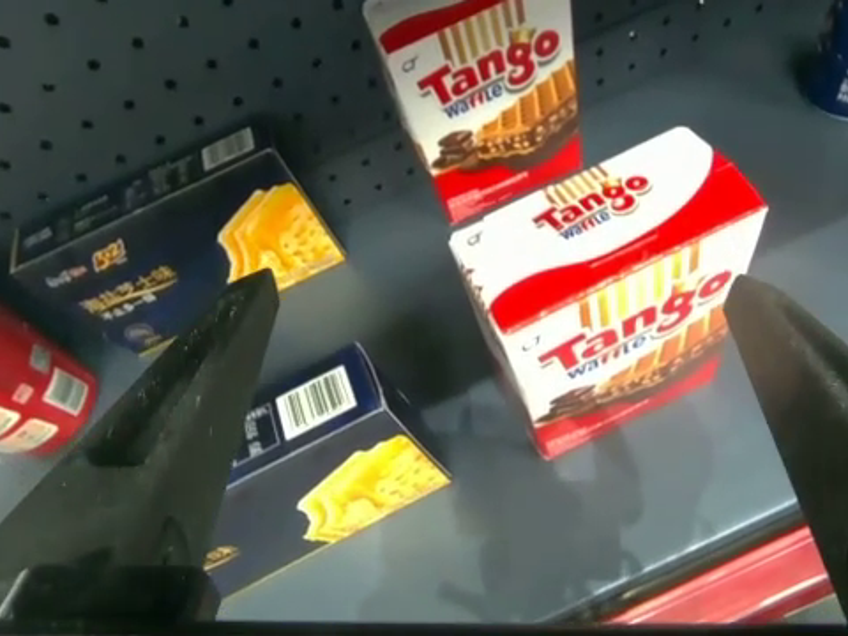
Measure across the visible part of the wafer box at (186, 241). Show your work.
Actual span ≈ 16.1 cm
Endpoints: (53, 305), (300, 187)
Span in the image = sqrt((300 - 53)^2 + (305 - 187)^2) = 274 px
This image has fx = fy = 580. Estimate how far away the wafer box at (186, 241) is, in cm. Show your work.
Distance = focal length * actual span / span in the image = 580 * 16.1 / 274 = 34.1 cm
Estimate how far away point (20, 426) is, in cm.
34.8
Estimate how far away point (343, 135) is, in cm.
37.1
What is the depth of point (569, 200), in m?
0.20
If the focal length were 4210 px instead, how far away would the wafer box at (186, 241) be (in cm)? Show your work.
Distance = focal length * actual span / span in the image = 4210 * 16.1 / 274 = 247.4 cm
